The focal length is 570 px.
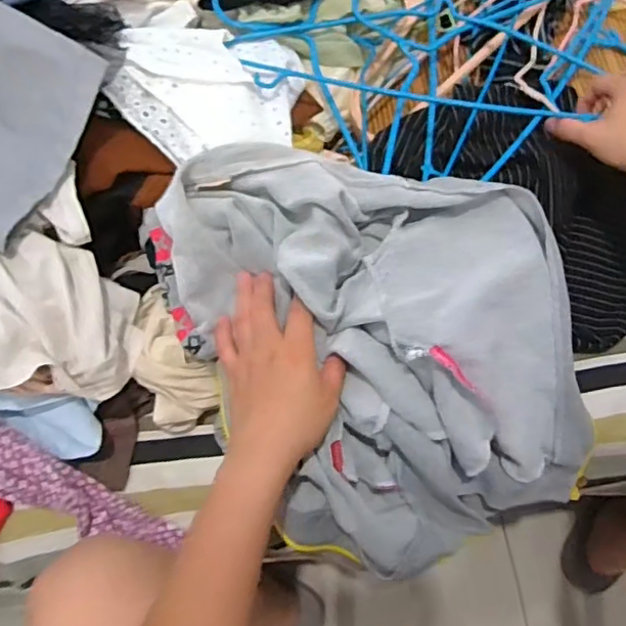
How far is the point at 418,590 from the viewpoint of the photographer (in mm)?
867

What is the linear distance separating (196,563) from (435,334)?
0.23m

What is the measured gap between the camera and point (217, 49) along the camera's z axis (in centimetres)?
54.9

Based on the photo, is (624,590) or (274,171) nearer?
(274,171)

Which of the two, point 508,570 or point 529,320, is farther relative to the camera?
point 508,570

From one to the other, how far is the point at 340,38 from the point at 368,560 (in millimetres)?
516

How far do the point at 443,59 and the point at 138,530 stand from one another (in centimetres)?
61.4

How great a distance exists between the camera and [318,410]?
448 millimetres

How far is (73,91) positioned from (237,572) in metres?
0.39

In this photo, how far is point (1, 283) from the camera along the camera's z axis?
0.46 m

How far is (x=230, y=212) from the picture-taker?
480 millimetres

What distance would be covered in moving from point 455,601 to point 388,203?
65.1 cm

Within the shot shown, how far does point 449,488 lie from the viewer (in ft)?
1.56

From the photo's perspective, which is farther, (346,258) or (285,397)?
(346,258)

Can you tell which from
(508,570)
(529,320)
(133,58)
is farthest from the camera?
(508,570)

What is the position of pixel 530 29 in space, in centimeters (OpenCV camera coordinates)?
(25.1, -32.6, 62.0)

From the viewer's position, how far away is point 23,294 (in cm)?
46.0

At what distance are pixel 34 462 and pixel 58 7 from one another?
39.5cm

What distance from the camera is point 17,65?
1.535 ft

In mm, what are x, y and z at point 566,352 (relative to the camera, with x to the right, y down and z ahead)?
(221, 34, 480)

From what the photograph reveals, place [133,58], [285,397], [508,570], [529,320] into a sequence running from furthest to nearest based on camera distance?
[508,570] → [133,58] → [529,320] → [285,397]

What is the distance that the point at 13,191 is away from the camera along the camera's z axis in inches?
18.46

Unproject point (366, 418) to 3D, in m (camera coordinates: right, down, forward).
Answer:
(0.045, 0.085, 0.464)
